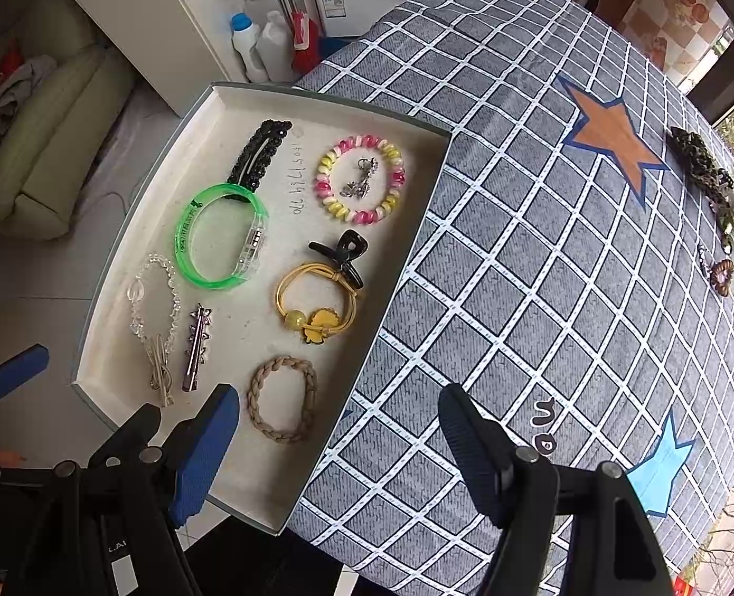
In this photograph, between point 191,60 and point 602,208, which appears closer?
point 602,208

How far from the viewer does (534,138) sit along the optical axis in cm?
23.6

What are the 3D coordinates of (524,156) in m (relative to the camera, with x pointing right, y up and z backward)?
(0.135, 0.119, -0.233)

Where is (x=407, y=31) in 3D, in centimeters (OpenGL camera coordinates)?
(5.1, 27.9, -25.4)

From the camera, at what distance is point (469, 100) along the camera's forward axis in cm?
24.5

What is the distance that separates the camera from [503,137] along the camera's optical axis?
237 millimetres

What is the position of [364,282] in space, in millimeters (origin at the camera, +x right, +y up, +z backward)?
(-2, 10, -219)

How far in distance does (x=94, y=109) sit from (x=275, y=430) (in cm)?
122.0

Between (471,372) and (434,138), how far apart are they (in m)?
0.166

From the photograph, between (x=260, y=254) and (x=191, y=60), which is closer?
(x=260, y=254)

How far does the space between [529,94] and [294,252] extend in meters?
0.271

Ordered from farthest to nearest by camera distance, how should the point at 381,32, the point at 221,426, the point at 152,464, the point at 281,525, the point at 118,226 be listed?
the point at 118,226, the point at 381,32, the point at 281,525, the point at 221,426, the point at 152,464

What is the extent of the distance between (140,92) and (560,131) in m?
1.520

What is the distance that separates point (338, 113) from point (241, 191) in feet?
0.320

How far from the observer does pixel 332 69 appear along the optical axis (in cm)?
25.4

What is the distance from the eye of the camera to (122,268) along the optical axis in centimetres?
21.5

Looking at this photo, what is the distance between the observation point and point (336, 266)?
8.62 inches

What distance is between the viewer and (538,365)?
0.209 meters

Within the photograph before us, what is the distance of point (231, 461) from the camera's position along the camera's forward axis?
0.204 metres

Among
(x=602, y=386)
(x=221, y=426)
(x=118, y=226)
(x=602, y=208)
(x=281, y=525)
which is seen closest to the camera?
(x=221, y=426)

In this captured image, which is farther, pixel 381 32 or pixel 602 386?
pixel 381 32

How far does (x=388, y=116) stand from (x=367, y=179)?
0.051 m

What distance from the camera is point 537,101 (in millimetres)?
242
